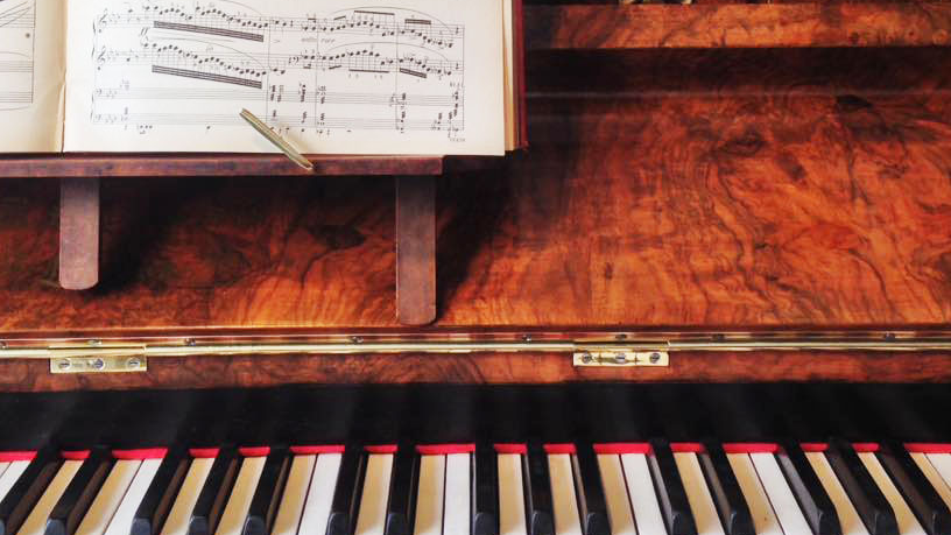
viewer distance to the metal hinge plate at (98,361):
852 mm
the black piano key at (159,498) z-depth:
808 mm
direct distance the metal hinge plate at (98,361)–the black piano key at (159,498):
88 mm
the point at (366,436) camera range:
859 mm
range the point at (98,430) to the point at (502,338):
229 mm
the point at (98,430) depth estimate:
856 mm
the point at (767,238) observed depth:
896 mm
